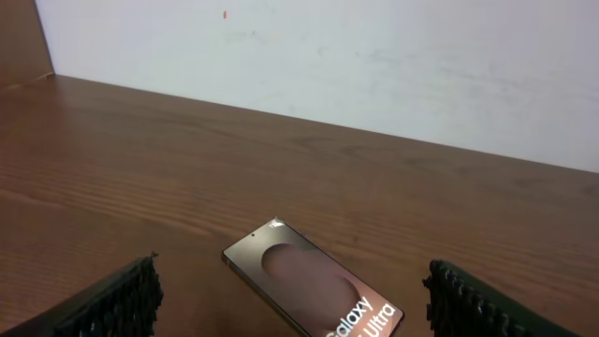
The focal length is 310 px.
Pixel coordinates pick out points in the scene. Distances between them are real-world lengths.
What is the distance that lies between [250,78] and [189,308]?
1.471 feet

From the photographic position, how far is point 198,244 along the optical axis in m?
0.310

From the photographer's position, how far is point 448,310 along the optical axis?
3.34 inches

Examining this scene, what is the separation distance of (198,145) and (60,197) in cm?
18.8

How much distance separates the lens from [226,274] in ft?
0.935

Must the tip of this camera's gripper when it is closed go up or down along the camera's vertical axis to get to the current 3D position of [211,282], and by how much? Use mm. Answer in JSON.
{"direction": "down", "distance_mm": 69}

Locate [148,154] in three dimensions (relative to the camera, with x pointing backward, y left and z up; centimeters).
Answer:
(-43.1, 21.9, 2.0)

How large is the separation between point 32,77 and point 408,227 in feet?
2.365

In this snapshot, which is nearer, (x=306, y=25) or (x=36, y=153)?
(x=36, y=153)

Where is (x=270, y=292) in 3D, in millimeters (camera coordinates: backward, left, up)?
(-273, 29, -111)

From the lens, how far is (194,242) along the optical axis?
311 millimetres

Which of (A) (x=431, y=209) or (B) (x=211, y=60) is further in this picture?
(B) (x=211, y=60)

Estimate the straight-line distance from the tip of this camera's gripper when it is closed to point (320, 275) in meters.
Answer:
0.210

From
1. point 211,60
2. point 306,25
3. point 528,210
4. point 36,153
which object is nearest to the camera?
point 36,153

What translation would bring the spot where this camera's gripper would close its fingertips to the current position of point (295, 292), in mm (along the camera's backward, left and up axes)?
(-183, 5, -79)

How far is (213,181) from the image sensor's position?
0.404 m

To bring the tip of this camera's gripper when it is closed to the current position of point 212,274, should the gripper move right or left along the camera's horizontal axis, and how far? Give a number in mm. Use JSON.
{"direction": "left", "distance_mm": 82}

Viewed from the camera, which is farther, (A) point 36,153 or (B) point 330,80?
(B) point 330,80

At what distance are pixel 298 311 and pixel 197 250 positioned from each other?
4.61 inches

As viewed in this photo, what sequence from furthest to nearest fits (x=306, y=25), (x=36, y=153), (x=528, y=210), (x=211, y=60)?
(x=211, y=60) → (x=306, y=25) → (x=528, y=210) → (x=36, y=153)

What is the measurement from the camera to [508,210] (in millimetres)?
458

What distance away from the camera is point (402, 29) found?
0.524 m

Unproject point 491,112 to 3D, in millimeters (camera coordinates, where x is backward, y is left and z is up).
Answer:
(-586, -368, 109)

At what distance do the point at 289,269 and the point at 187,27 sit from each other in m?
0.481

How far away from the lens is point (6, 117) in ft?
1.501

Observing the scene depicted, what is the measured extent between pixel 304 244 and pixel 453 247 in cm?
18.7

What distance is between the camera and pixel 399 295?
296 millimetres
